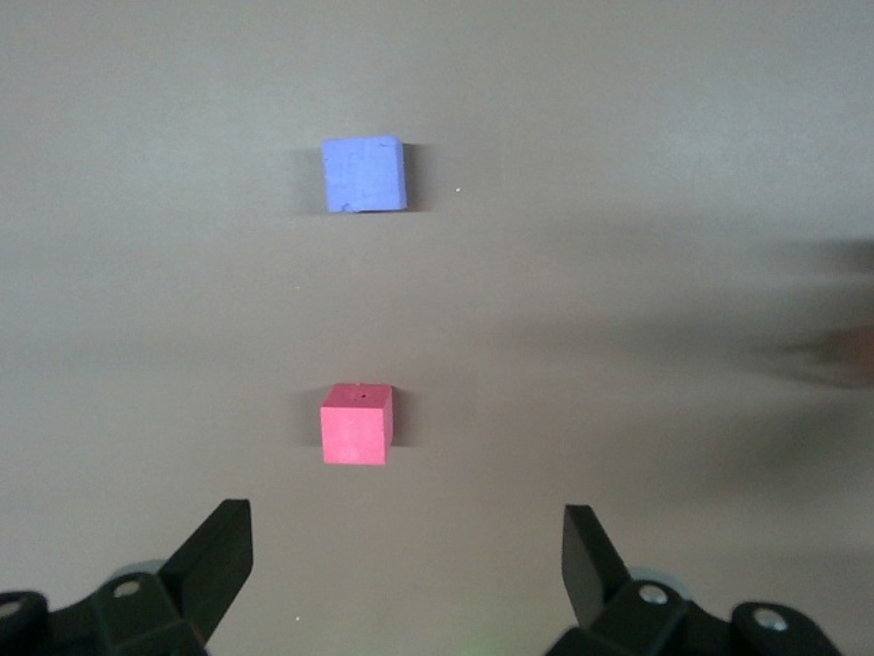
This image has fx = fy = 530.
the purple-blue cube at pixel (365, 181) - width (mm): 65
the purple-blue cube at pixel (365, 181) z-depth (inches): 17
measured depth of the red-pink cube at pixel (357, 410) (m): 0.50
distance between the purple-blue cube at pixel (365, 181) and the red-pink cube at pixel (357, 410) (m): 0.21
